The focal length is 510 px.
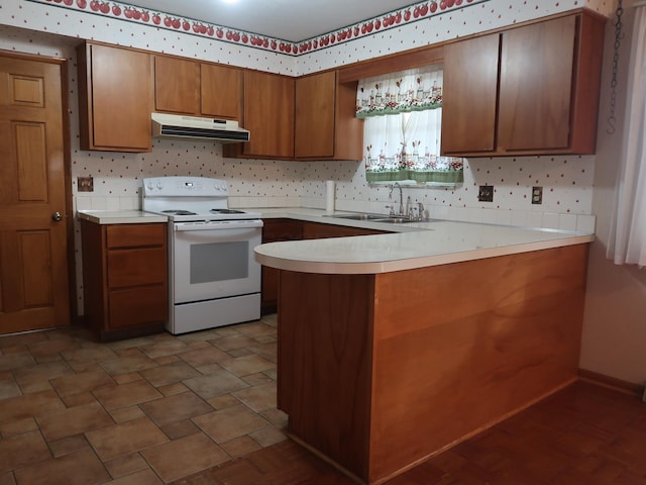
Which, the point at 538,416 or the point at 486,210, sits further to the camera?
the point at 486,210

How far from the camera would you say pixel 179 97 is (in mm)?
4086

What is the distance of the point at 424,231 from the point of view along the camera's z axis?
9.29 ft

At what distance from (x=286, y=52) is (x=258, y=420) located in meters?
3.51

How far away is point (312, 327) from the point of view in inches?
84.3

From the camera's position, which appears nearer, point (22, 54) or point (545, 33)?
point (545, 33)

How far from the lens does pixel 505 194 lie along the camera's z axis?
344 centimetres

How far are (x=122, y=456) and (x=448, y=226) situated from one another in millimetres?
2251

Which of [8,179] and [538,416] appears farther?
[8,179]

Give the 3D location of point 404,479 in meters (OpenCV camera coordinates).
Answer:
(0.33, 0.95, 2.03)

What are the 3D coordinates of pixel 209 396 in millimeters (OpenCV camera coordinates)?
(-622, 843, 2770)

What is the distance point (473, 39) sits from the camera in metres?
3.23

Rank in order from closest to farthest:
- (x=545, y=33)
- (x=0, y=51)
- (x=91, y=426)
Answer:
(x=91, y=426) < (x=545, y=33) < (x=0, y=51)

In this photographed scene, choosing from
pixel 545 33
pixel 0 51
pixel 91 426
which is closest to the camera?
pixel 91 426

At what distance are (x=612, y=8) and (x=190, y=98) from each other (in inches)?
119

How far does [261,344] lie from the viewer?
3.65 m

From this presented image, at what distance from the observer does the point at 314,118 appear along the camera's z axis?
4582 mm

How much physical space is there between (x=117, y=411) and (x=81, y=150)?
226 centimetres

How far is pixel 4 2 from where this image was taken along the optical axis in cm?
338

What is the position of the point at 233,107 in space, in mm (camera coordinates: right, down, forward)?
(-777, -1172, 4395)

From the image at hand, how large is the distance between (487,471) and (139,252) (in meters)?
2.70

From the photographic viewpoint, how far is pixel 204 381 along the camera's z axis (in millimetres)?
2973

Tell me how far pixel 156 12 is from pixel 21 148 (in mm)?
1454
